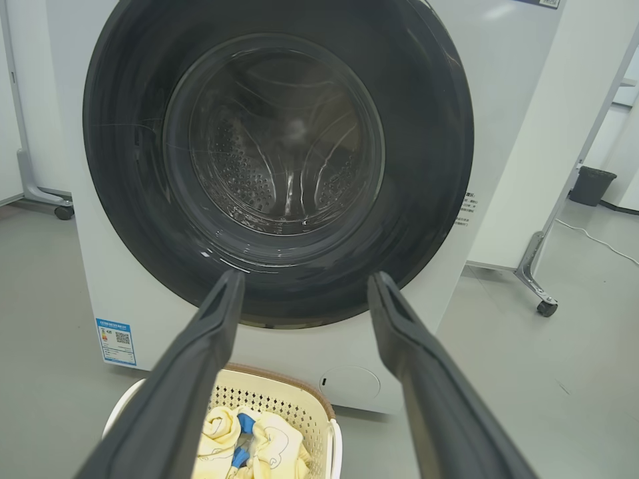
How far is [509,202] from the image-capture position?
43.14 inches

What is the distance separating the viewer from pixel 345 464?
21.59 inches

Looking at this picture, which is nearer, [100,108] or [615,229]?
[100,108]

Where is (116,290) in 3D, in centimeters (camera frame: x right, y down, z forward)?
(-33.1, 8.4, 51.9)

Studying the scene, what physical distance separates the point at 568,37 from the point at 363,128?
886mm

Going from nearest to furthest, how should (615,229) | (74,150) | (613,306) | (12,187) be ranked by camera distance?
(74,150) → (12,187) → (613,306) → (615,229)

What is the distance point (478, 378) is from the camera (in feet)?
2.550

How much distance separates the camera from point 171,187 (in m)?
0.443

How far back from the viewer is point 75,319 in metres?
0.712

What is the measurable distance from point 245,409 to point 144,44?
0.530 meters

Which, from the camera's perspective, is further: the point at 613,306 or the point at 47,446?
the point at 613,306

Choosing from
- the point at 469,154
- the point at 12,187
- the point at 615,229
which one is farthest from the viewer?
the point at 615,229

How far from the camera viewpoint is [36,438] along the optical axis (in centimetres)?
48.3

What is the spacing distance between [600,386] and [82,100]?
1200mm

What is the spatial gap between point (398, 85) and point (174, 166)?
302 millimetres

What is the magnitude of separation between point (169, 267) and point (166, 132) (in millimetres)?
188

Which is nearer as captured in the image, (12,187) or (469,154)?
(469,154)

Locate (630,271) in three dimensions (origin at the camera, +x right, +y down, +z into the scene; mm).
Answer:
(1448, 151, 1546)

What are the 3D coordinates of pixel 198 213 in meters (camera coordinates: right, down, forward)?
(-0.175, -0.038, 0.470)

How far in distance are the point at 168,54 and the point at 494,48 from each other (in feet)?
1.182

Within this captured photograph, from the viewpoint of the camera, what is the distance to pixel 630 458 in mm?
644

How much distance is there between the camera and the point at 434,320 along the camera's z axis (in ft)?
1.684

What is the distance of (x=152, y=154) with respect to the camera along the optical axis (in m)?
0.417
